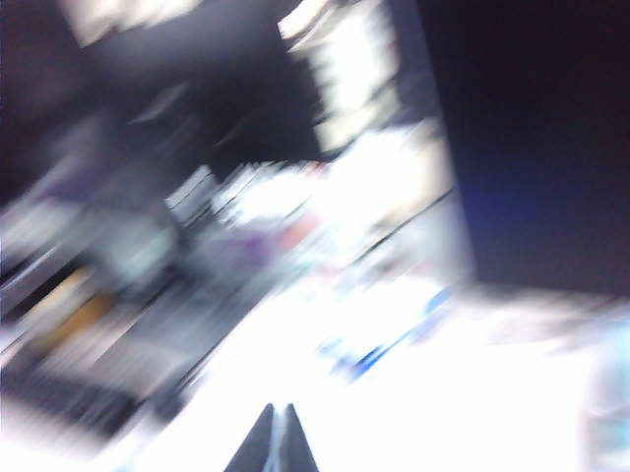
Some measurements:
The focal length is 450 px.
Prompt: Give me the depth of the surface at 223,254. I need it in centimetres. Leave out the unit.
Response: 84.3

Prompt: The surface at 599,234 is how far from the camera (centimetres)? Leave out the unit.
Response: 34.1

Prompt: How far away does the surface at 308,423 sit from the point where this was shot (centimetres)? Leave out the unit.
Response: 58.2

